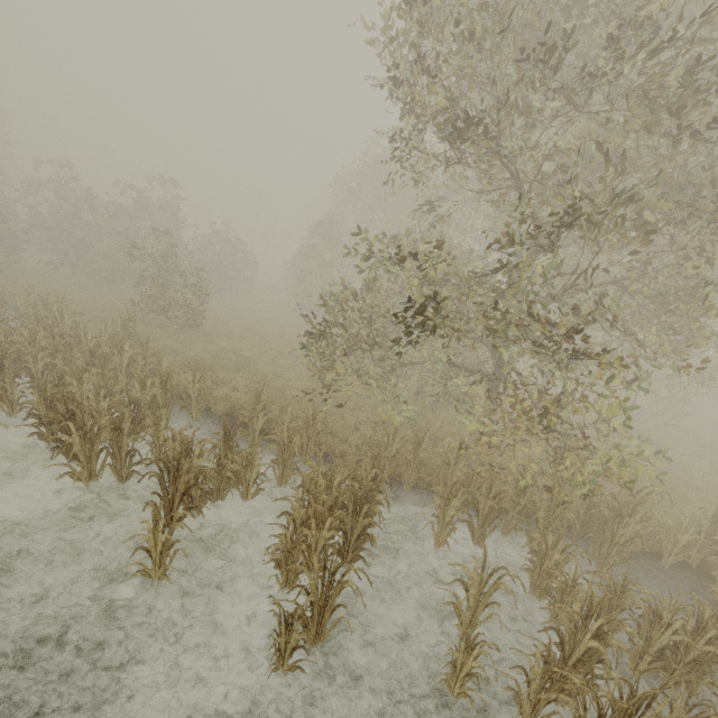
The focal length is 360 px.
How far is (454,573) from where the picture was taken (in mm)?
6758

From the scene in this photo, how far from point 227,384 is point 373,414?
16.2 ft

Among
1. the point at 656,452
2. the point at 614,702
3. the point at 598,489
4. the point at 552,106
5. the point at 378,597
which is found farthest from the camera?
the point at 598,489

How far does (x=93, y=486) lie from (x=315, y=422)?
4.58 metres

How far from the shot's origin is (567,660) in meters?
4.77

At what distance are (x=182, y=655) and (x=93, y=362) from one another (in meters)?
8.41

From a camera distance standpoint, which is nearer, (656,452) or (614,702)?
(614,702)

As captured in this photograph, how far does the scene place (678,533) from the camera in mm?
7770

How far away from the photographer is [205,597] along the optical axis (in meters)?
5.49

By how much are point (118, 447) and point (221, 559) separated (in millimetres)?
2924

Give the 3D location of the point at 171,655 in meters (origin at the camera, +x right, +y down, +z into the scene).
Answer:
(-2.44, 3.86, 4.67)

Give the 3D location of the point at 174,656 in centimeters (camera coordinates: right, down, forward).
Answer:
(-240, 387, 466)

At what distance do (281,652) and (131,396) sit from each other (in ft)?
21.3

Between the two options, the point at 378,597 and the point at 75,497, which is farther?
the point at 75,497

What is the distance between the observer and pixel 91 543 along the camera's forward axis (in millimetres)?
6055

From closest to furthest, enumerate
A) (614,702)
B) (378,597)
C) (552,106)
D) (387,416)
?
(614,702) → (552,106) → (378,597) → (387,416)

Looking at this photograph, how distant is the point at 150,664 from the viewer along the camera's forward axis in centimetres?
453

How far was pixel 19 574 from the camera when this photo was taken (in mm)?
5340

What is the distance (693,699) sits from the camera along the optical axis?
5.30m

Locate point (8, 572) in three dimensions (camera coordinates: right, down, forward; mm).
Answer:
(-5215, 3179, 5340)

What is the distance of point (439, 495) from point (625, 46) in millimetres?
8220

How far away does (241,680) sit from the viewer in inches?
179
